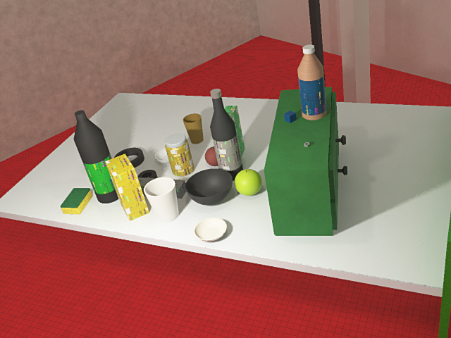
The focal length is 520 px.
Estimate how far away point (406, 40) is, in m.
3.91
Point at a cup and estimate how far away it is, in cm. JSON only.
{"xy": [164, 202], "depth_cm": 149.0}
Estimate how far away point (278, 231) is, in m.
1.41
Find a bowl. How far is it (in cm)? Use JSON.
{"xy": [210, 229], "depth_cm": 148.2}
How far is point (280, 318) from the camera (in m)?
2.36
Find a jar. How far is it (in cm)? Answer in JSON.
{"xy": [179, 154], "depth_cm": 167.3}
